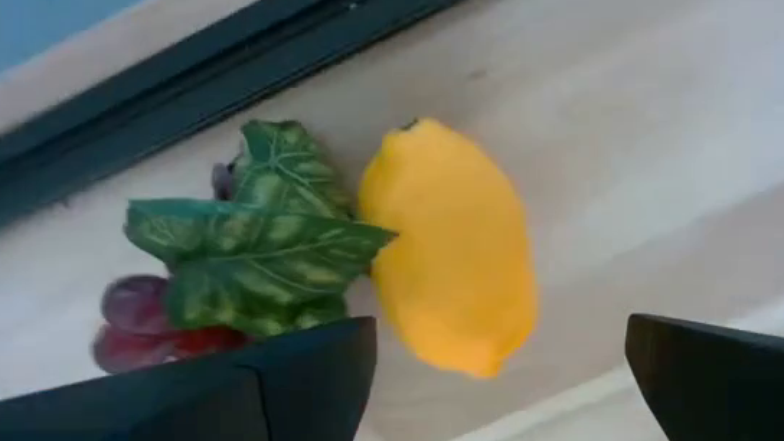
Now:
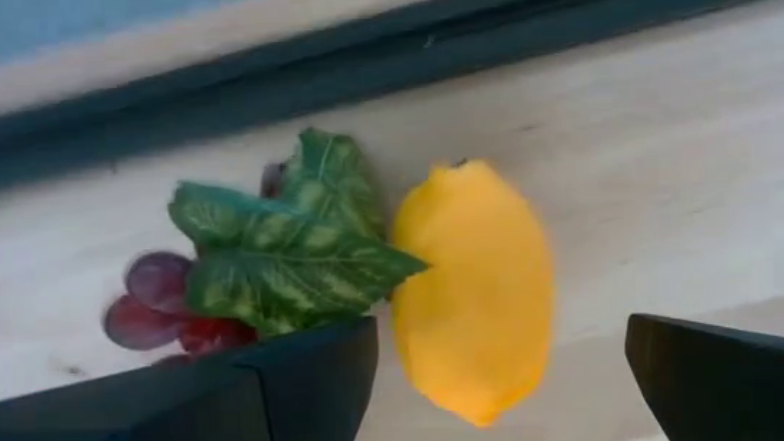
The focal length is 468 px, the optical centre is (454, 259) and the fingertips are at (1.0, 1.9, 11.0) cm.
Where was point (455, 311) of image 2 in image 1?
[436, 273]
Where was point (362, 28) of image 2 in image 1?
[278, 2]
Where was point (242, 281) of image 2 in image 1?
[219, 288]
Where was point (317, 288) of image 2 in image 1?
[293, 280]
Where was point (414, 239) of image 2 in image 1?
[380, 211]
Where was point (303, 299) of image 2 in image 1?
[281, 292]
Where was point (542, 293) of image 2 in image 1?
[518, 237]
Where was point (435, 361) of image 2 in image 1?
[428, 325]
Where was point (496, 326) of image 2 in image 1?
[478, 279]
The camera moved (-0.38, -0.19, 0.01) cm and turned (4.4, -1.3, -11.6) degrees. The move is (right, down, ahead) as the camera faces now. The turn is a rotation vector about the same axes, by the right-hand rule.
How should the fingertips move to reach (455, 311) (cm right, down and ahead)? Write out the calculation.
In image 1: (436, 273)
Lens distortion: small
Corrected for the turn = (436, 273) rotated by (-4.4, 1.3, 11.6) degrees = (440, 306)
Parallax in x = 440 - 455 = -15 px
Pixels from centre = 440 - 454 = -14 px
Depth = (focal length * move right - pixels from centre * move ahead) / parallax = (468 * (-0.38) - (-14) * 0.01) / (-15) = (-177.84 - (-0.14)) / (-15) = -177.7 / (-15) = 11.8 cm
Right of the camera = (x - centre x) * depth / focal length = (455 - 454) * 11.8 / 468 = 0.0 cm
Down from the camera = (y - centre y) * depth / focal length = (311 - 259) * 11.8 / 468 = 1.3 cm
From the fingertips = (right, down, depth) - fingertips = (0.0, 1.3, 11.8) - (1.0, 1.9, 11.0) = (-1.0, -0.6, 0.8) cm
Between the fingers? maybe
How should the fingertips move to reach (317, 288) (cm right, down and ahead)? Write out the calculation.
In image 1: (293, 280)
Lens distortion: small
Corrected for the turn = (293, 280) rotated by (-4.4, 1.3, 11.6) degrees = (300, 284)
Parallax in x = 300 - 317 = -17 px
Pixels from centre = 300 - 454 = -154 px
Depth = (focal length * move right - pixels from centre * move ahead) / parallax = (468 * (-0.38) - (-154) * 0.01) / (-17) = (-177.84 - (-1.54)) / (-17) = -176.3 / (-17) = 10.4 cm
Right of the camera = (x - centre x) * depth / focal length = (317 - 454) * 10.4 / 468 = -3.0 cm
Down from the camera = (y - centre y) * depth / focal length = (288 - 259) * 10.4 / 468 = 0.6 cm
From the fingertips = (right, down, depth) - fingertips = (-3.0, 0.6, 10.4) - (1.0, 1.9, 11.0) = (-4.0, -1.3, -0.6) cm
Between the fingers? maybe
